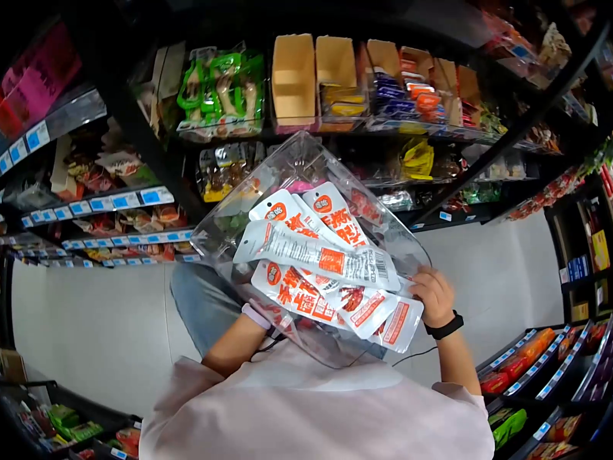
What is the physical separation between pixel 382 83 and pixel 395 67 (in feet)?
0.22

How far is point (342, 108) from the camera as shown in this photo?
367 millimetres

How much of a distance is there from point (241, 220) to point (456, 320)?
0.41m

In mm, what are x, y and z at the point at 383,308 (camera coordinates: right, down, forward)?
(112, 115, 317)

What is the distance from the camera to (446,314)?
310mm

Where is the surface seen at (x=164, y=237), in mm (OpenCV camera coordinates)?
(-467, 31, 670)

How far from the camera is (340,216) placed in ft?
1.21

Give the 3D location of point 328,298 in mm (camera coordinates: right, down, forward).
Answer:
(33, 102, 337)

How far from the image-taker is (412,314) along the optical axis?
29.5 cm

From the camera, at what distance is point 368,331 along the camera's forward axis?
30.6cm

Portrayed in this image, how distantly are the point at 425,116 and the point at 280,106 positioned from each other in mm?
322

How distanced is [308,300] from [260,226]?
0.438ft

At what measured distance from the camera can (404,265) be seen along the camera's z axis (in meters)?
0.40

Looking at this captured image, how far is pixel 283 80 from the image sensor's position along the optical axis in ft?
1.55

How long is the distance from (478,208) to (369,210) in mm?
1074

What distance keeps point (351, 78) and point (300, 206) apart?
30.5 cm

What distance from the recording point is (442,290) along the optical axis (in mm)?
300

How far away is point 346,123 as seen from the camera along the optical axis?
0.44 meters
